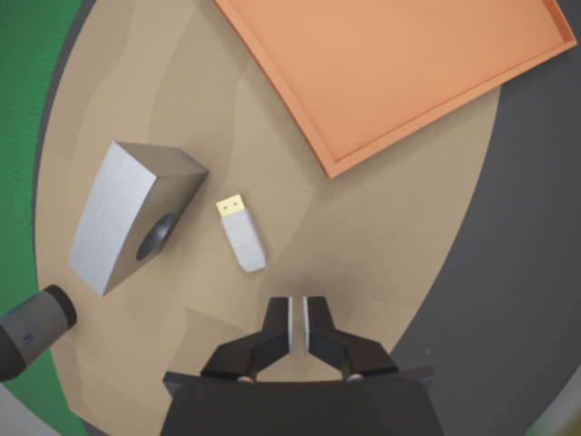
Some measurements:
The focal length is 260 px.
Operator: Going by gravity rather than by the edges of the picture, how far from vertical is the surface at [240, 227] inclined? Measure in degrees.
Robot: 90°
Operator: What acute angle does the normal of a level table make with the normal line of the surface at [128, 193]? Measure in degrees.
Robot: 0°
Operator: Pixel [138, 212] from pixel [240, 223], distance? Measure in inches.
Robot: 2.5 inches
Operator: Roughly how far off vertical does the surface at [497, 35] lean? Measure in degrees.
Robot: 90°
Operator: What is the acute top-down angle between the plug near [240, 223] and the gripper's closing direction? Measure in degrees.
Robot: 71°
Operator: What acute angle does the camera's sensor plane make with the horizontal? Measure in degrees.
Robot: 12°
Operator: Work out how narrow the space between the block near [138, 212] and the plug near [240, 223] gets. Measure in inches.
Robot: 0.6 inches
